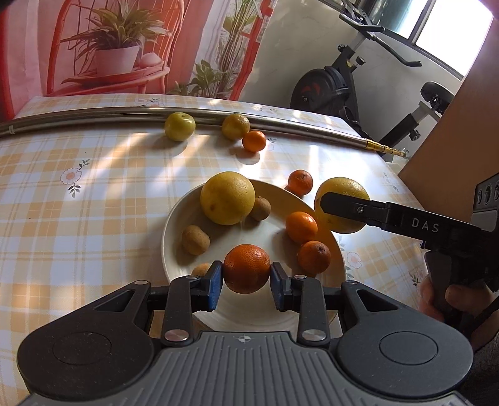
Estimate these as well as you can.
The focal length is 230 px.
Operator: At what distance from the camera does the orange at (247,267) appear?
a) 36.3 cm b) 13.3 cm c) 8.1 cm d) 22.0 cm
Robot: b
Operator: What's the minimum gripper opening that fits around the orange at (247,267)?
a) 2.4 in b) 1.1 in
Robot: b
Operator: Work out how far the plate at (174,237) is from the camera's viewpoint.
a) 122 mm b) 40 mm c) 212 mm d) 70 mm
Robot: c
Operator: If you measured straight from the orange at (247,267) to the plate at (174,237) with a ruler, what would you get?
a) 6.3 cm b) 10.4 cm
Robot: b
